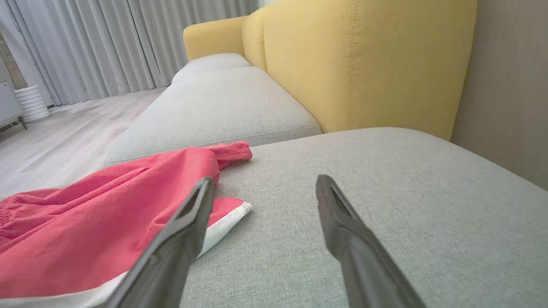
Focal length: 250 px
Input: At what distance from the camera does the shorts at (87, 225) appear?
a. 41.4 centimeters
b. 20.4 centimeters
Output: b.
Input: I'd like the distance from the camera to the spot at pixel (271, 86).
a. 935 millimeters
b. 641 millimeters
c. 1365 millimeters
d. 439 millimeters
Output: a.
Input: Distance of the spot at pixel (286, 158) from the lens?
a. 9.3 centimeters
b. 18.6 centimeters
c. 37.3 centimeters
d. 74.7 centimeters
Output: c.
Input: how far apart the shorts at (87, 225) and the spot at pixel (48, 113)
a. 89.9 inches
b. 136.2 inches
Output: b.
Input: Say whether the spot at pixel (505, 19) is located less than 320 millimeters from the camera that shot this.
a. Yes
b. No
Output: b.
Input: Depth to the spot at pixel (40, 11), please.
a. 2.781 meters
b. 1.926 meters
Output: a.
